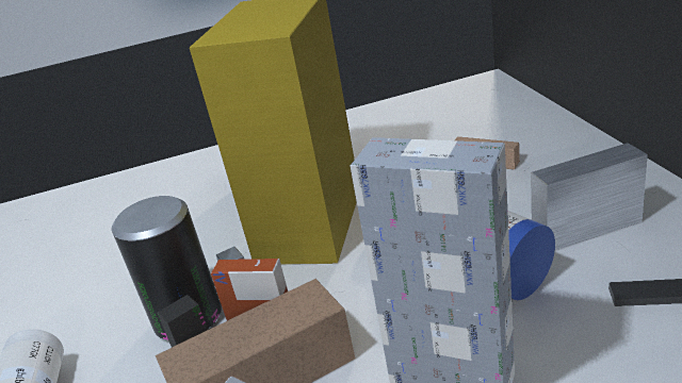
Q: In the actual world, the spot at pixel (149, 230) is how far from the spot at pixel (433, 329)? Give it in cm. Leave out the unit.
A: 24.4
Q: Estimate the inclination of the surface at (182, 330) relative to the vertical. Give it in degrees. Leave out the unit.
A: 0
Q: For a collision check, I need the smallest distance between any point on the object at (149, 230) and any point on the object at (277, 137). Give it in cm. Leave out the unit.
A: 5.9
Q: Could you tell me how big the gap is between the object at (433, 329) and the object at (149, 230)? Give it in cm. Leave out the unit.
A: 18.4
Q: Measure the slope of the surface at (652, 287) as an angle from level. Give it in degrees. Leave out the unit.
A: 0
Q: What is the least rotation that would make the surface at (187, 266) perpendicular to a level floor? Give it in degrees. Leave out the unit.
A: 0
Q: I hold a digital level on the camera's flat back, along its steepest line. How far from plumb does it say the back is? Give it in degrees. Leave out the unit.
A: 30
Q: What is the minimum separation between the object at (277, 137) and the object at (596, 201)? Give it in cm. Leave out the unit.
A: 19.0
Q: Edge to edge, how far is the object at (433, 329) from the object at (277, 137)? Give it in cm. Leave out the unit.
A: 14.7
